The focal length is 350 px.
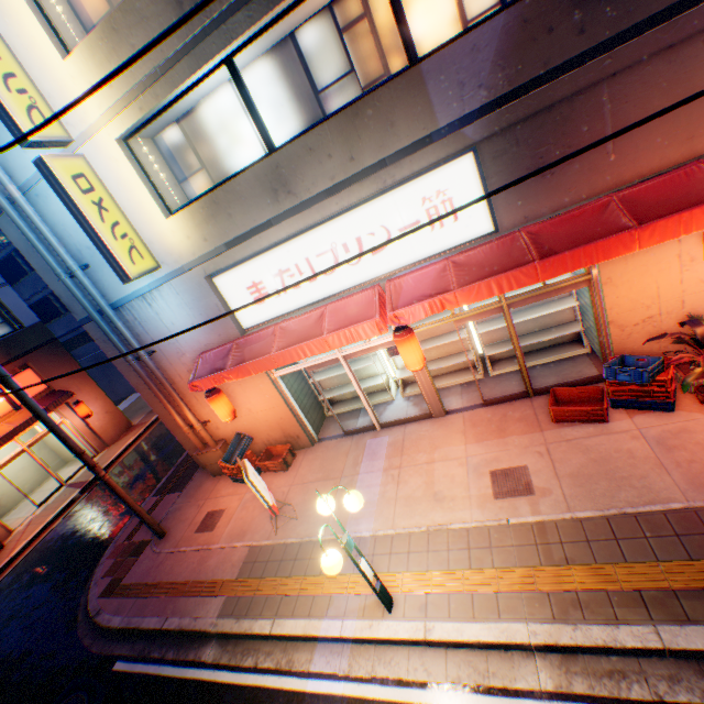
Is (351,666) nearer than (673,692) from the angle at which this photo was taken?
No

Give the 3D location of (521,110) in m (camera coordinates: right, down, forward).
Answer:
(2.61, -3.71, 5.40)

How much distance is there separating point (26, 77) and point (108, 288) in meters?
4.20

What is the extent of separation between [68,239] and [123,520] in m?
8.95

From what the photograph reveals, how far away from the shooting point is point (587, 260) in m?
5.38

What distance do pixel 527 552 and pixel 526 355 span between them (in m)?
5.22

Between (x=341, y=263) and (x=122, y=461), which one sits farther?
(x=122, y=461)

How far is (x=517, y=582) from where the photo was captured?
5.02 metres

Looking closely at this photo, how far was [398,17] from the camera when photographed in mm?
5305

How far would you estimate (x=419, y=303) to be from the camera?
6289 millimetres

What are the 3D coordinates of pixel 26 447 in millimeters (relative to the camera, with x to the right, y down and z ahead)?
(-14198, 4156, 15375)

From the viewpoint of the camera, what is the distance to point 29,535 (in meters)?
13.4

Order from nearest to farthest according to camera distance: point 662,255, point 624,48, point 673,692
point 673,692 < point 624,48 < point 662,255

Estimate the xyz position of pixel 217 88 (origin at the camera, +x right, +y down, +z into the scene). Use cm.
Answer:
(-267, -522, 697)

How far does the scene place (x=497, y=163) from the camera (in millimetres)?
6039

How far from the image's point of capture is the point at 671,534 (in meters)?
4.72

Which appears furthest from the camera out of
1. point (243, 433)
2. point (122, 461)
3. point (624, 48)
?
point (122, 461)

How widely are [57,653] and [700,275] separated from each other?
15.1 m

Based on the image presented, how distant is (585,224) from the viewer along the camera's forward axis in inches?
221

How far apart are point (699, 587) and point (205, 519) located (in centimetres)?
977

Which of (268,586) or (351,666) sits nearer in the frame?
(351,666)

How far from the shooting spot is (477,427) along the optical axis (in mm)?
7934

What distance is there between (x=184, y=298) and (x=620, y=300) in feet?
30.2
